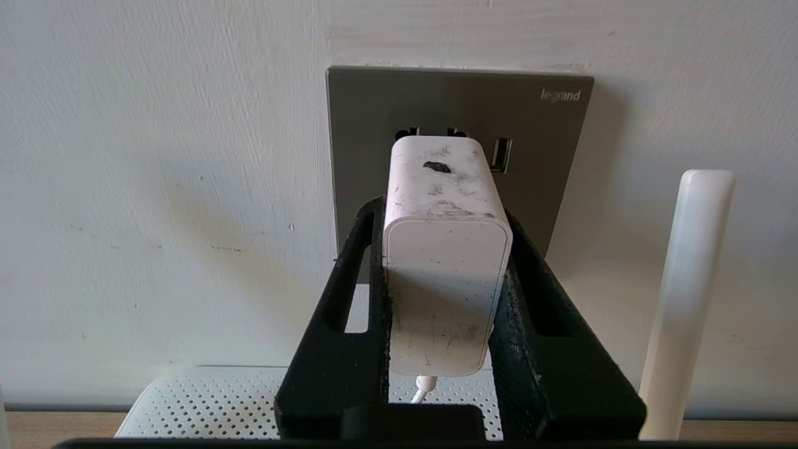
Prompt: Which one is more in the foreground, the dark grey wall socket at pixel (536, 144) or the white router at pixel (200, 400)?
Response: the dark grey wall socket

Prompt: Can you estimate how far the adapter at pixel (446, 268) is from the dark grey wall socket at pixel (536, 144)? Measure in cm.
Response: 7.3 cm

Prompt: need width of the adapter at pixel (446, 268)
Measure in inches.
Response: 1.1 in

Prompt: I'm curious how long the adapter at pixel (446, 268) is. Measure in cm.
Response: 7.1 cm

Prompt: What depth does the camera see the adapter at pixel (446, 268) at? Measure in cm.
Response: 9.7 cm

